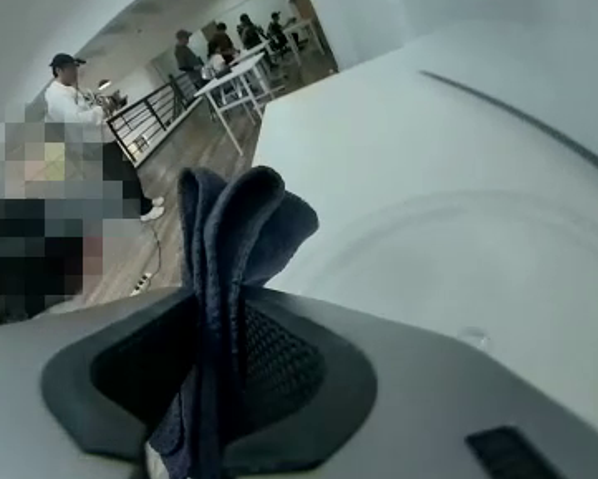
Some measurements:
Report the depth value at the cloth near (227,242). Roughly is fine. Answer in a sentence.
The z-distance from the camera to the cloth near (227,242) is 10 centimeters.
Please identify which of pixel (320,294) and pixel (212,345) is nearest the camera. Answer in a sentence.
In the depth comparison of pixel (320,294) and pixel (212,345), the closer one is pixel (212,345).
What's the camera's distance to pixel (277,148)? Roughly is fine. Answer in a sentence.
Looking through the camera, pixel (277,148) is about 42 centimeters away.
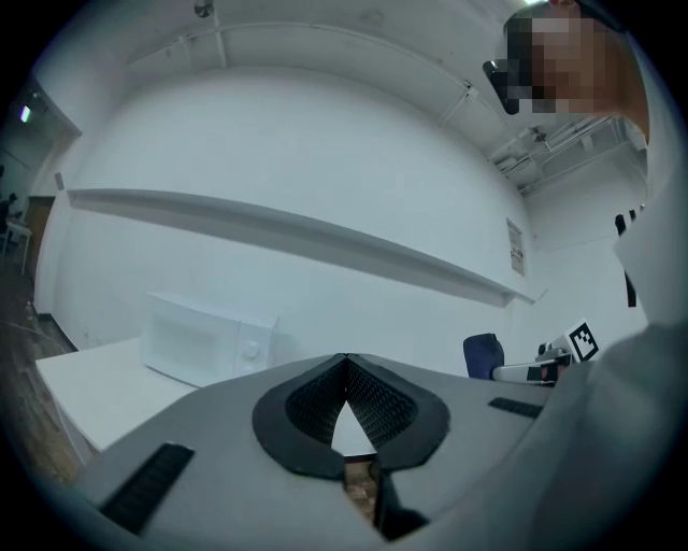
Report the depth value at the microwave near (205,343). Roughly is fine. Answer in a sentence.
The z-distance from the camera to the microwave near (205,343) is 37 centimeters.
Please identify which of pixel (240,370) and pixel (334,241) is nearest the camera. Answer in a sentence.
In the depth comparison of pixel (240,370) and pixel (334,241), the closer one is pixel (240,370).
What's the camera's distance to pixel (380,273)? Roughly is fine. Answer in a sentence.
Looking through the camera, pixel (380,273) is about 98 centimeters away.
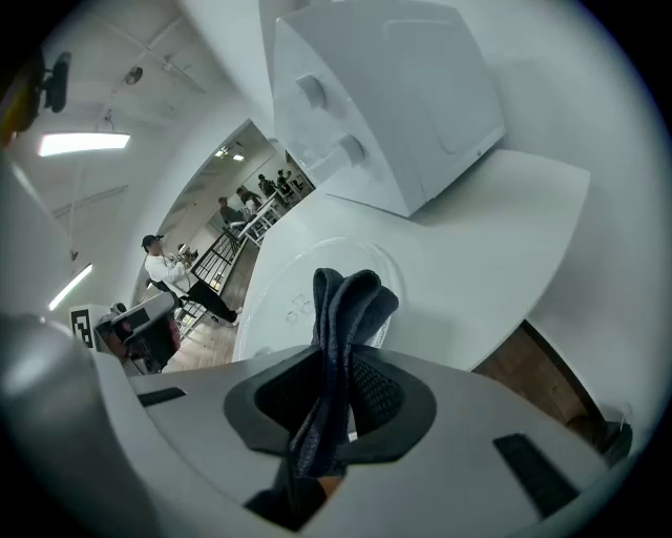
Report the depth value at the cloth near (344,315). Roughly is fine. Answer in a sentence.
The z-distance from the camera to the cloth near (344,315) is 10 centimeters.
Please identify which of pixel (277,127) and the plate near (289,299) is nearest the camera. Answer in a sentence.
In the depth comparison of pixel (277,127) and the plate near (289,299), the closer one is the plate near (289,299).
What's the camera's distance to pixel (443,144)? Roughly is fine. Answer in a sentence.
Looking through the camera, pixel (443,144) is about 12 centimeters away.
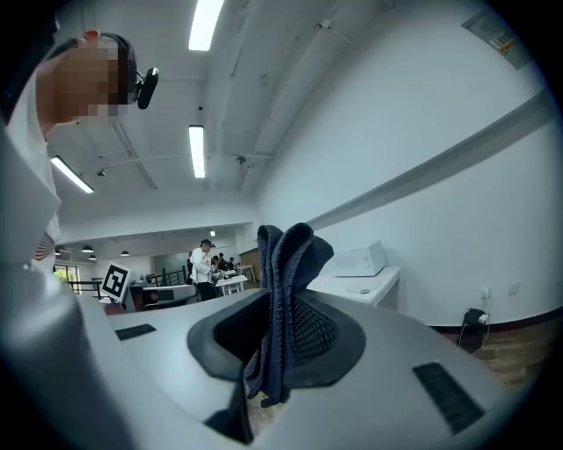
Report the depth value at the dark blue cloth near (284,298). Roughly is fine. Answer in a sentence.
The z-distance from the camera to the dark blue cloth near (284,298) is 9 centimeters.
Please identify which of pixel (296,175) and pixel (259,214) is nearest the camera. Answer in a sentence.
In the depth comparison of pixel (296,175) and pixel (259,214), the closer one is pixel (296,175).
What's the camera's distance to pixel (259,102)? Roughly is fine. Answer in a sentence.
Looking through the camera, pixel (259,102) is about 169 centimeters away.
